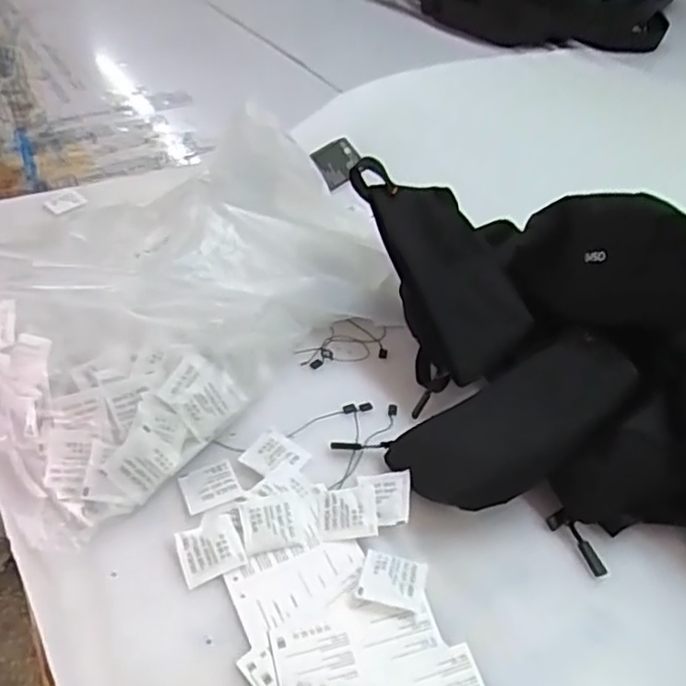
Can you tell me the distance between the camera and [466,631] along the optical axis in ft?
1.343

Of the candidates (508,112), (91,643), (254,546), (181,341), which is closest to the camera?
(91,643)

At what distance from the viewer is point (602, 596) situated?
1.424 feet

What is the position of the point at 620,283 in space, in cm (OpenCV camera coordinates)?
(21.6, -4.6, 51.0)

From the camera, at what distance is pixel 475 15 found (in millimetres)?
1354

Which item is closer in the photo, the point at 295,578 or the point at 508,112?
the point at 295,578

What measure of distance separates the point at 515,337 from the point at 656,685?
263mm

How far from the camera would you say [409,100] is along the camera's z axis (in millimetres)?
1057

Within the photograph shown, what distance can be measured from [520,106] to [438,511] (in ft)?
2.991

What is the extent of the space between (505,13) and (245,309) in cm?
117.3

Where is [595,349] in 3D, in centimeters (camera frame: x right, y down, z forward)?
(19.6, 0.5, 51.0)

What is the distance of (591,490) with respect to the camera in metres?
0.458

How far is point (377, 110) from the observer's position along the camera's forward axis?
1039 mm

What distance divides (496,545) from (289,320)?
9.48 inches

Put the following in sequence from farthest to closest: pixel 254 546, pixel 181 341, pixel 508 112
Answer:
pixel 508 112 > pixel 181 341 > pixel 254 546

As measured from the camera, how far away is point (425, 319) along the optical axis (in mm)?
587

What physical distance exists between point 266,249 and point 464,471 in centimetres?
23.5

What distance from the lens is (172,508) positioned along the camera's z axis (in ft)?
1.542

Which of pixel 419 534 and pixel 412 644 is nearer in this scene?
pixel 412 644

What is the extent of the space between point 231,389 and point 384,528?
0.157 metres

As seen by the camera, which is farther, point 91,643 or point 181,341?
point 181,341

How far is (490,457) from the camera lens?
45.1 centimetres

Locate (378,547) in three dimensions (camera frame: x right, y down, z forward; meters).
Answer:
(0.024, 0.138, 0.446)
